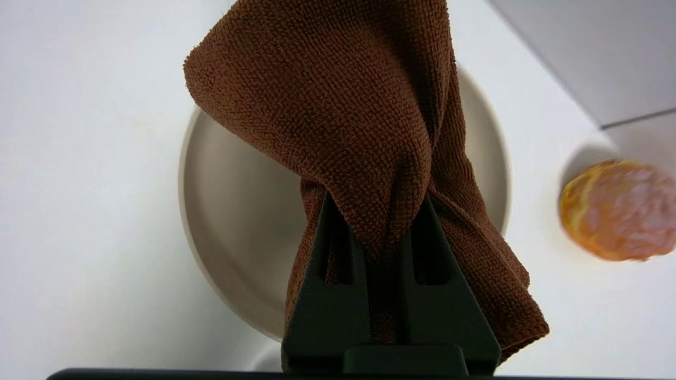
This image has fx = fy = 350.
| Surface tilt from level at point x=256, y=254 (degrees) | 13° |
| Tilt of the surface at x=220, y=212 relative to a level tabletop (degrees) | 33° |
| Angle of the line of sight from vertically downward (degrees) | 12° |
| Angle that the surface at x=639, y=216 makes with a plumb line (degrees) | 70° |
